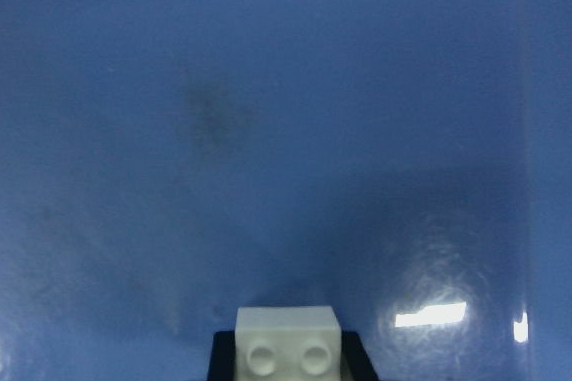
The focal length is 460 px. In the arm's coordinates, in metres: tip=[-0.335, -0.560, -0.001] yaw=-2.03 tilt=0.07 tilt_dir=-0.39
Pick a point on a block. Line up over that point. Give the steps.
Block: pixel (288, 347)
Going straight down, the gripper lands at: (290, 356)
Gap right in the picture ≈ -0.001 m
Gap up in the picture ≈ 0.009 m
Picture right, in the arm's axes = (cos(yaw), sin(yaw)) = (cos(-2.03), sin(-2.03)) = (-0.443, -0.896)
Picture up, in the arm's axes = (-sin(yaw), cos(yaw)) = (0.896, -0.443)
Move = gap right * picture right + gap up * picture up = -0.001 * (-0.443, -0.896) + 0.009 * (0.896, -0.443) = (0.009, -0.003) m
New position = tip + move = (-0.335, -0.560) + (0.009, -0.003) = (-0.326, -0.563) m
Length of the move = sqrt(0.009^2 + (-0.003)^2) = 0.009 m
Lined up before the move (within 0.02 m)? 0.009 < 0.02, so yes
